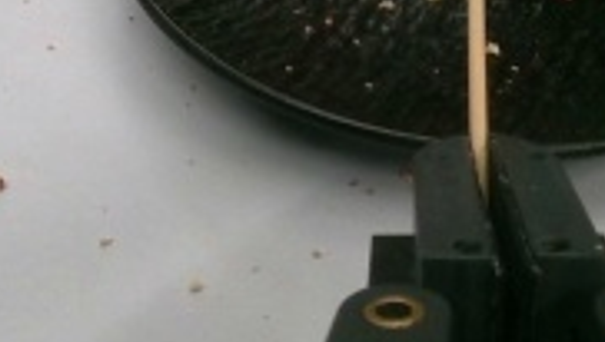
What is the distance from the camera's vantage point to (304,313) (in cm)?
15.5

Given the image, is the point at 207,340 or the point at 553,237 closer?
the point at 553,237

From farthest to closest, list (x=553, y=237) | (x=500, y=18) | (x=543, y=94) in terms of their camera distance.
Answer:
(x=500, y=18) → (x=543, y=94) → (x=553, y=237)

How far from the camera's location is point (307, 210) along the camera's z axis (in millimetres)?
172

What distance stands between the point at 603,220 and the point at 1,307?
13.6 cm

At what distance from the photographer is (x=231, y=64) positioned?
6.69 inches

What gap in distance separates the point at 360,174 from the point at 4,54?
10.4cm

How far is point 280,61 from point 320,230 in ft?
0.139

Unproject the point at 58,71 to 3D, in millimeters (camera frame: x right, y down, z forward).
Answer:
(-65, -27, 204)

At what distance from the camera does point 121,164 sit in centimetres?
18.3

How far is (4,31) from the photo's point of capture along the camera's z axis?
214 millimetres

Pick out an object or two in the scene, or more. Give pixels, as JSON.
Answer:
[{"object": "skewer", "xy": [477, 8]}]

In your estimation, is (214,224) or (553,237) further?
(214,224)

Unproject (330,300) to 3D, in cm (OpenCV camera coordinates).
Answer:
(0.7, 2.8, 15.7)

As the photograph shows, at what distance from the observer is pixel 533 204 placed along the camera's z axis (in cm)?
8.3

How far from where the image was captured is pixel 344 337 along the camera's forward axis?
0.223ft

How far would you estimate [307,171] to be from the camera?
18.0 cm

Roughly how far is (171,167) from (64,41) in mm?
57
